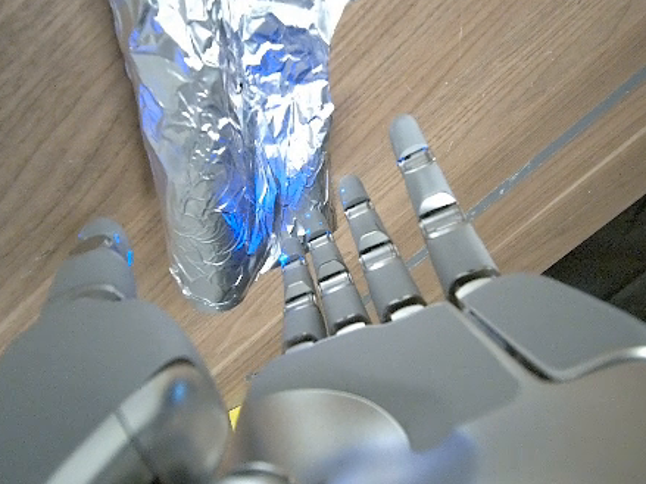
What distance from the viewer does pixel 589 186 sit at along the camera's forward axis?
44.8cm

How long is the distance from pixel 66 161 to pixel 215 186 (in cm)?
8.2

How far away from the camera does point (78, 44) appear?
0.145m

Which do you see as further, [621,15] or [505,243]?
[505,243]

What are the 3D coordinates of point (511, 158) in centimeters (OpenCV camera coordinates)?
(18.6, -7.6, 34.0)

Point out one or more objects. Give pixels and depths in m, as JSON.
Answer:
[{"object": "foil", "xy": [230, 112], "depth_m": 0.156}]

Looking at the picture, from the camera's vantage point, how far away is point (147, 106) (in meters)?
0.143

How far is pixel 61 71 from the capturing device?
0.147 m

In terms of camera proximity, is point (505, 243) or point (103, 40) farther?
point (505, 243)

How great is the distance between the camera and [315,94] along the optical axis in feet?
0.625

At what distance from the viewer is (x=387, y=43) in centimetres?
21.4

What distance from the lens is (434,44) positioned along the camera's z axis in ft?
0.754

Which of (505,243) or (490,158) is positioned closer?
(490,158)

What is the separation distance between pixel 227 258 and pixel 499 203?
314 millimetres

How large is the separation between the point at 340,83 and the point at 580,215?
448 millimetres

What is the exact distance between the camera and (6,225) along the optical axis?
171 millimetres

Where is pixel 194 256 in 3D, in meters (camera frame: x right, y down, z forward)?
(-0.077, 0.008, 0.191)

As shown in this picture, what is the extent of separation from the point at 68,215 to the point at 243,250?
0.336 ft
